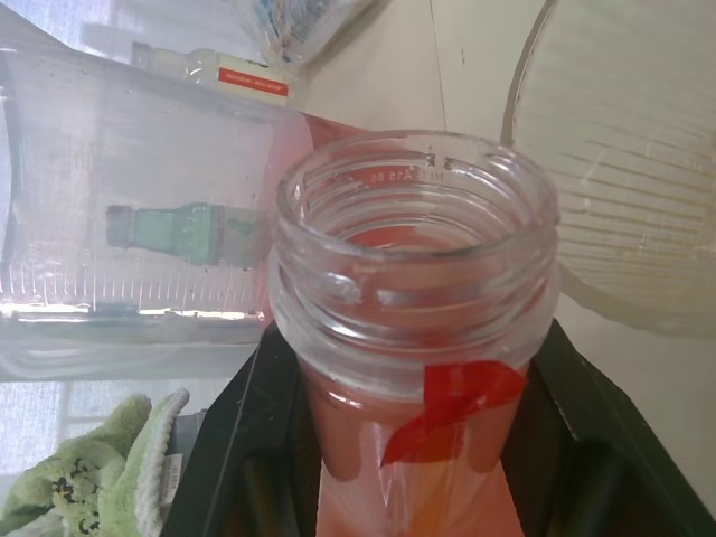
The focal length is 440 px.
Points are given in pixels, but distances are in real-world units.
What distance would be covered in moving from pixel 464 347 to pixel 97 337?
0.227 m

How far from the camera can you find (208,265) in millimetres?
226

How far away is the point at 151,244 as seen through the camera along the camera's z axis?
0.701 feet

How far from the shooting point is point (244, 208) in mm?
228

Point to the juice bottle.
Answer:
[416, 335]

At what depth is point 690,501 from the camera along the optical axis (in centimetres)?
5.4

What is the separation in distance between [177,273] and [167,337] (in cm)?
4.3

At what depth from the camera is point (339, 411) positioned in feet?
0.203

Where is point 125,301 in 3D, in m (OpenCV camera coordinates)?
(-0.114, 0.016, 0.221)

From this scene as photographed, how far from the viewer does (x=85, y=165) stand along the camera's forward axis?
201 millimetres

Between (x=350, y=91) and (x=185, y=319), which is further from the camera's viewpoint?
(x=350, y=91)

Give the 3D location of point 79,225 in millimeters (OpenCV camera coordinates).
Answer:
(-125, -20, 202)

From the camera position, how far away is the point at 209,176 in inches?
8.78

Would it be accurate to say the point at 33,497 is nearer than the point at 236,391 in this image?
No

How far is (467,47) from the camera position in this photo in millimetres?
248

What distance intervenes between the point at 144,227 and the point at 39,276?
51 millimetres

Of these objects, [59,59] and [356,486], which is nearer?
[356,486]

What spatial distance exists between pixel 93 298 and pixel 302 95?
1.225ft
